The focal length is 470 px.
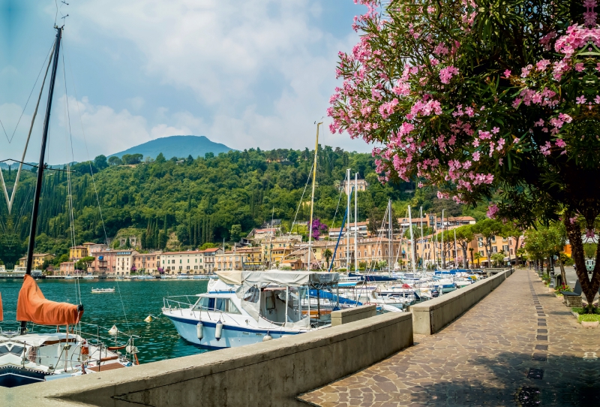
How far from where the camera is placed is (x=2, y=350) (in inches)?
643

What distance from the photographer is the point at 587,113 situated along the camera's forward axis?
4.29m

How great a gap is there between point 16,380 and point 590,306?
57.4ft

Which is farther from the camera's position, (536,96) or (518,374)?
(518,374)

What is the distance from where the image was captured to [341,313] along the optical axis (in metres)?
10.7

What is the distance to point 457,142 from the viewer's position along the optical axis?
5.65 m

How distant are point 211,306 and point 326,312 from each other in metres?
6.37

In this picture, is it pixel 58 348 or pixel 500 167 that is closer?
pixel 500 167

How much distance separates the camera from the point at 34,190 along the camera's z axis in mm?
20188

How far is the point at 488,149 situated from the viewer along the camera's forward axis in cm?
500

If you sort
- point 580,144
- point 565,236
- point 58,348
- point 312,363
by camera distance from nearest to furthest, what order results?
1. point 580,144
2. point 312,363
3. point 58,348
4. point 565,236

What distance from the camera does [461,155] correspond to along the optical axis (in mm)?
5676

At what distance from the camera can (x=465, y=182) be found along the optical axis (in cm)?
621

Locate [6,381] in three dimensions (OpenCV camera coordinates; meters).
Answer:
(-8.86, 5.35, 14.30)

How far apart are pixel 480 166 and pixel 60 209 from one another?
28.5m

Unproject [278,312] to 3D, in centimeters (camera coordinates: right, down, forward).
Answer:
(-96, 489, 2136)

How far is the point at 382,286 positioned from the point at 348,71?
4275cm

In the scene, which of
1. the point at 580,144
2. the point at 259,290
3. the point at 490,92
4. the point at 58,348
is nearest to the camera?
the point at 580,144

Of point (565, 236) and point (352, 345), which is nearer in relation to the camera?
point (352, 345)

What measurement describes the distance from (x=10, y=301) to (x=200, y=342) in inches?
2278

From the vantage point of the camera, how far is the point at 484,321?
582 inches

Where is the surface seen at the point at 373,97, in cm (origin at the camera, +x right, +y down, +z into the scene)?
(99, -141, 633)

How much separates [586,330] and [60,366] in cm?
1588
